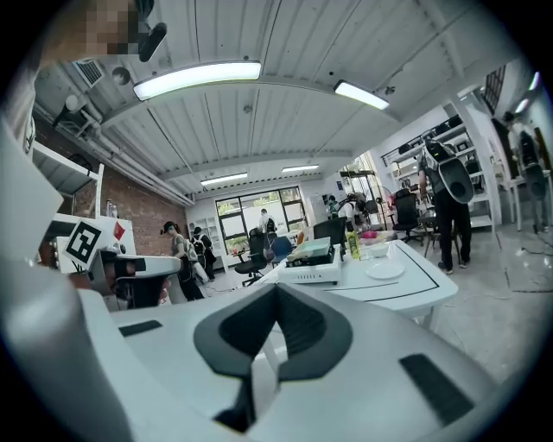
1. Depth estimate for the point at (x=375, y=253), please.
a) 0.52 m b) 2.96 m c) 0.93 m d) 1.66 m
a)
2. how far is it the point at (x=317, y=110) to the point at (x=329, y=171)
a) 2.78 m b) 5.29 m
a)
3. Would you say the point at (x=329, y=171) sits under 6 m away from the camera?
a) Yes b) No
a)
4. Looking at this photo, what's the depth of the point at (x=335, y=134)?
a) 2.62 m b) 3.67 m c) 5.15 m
a)
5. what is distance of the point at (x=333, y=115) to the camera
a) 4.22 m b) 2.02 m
b)
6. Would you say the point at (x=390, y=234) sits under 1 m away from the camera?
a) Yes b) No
b)
